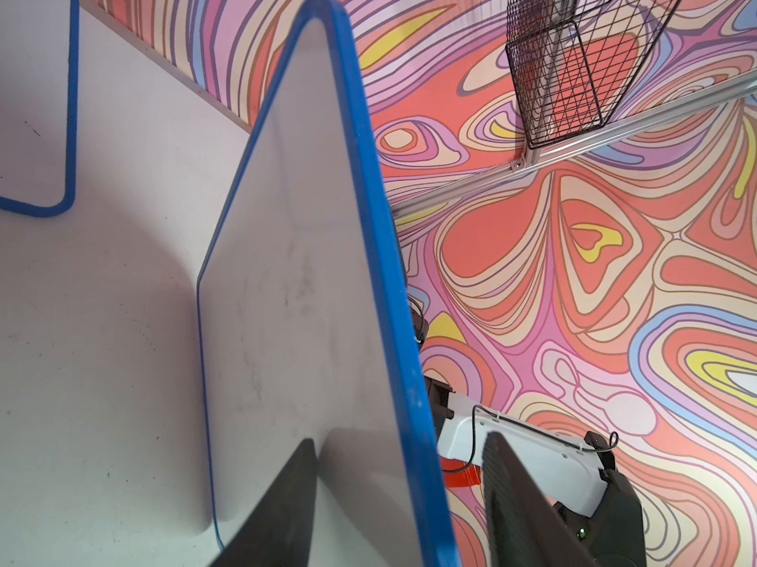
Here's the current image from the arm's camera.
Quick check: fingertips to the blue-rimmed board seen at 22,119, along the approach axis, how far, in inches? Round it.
7
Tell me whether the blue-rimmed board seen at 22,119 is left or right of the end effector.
left
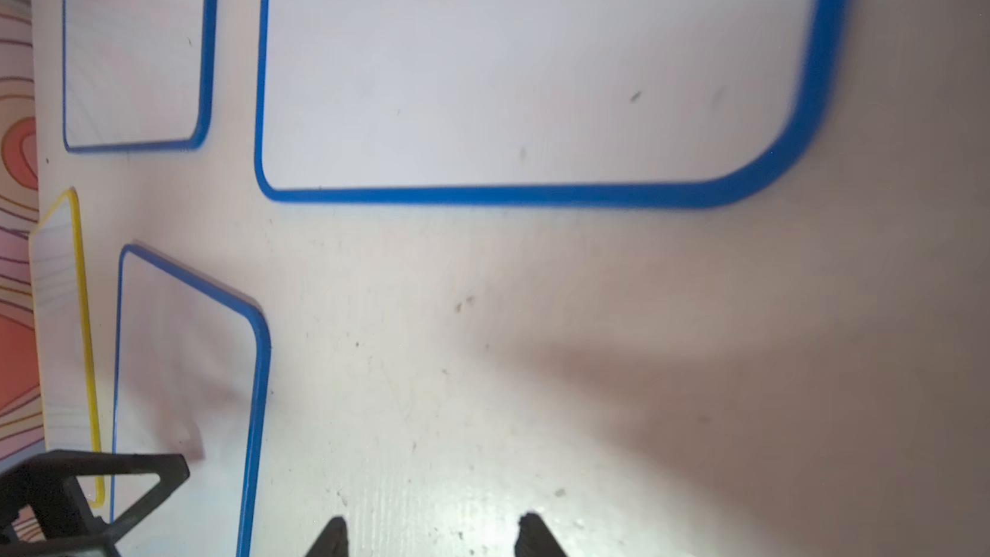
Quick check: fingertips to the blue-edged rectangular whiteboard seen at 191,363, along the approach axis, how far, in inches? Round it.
6
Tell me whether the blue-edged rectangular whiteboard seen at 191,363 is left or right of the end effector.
left
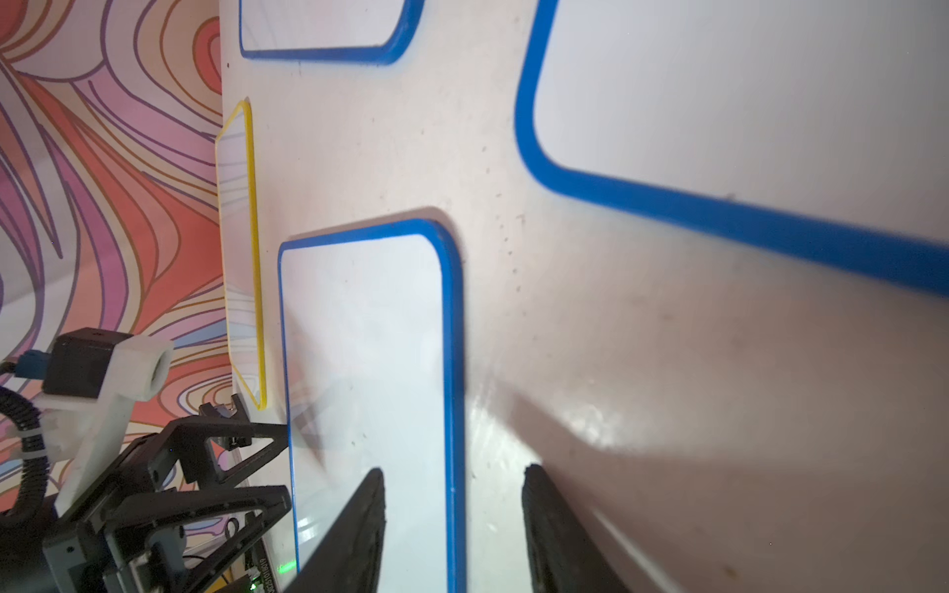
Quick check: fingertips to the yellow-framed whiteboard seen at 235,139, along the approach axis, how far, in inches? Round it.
13
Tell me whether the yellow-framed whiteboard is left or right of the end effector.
left
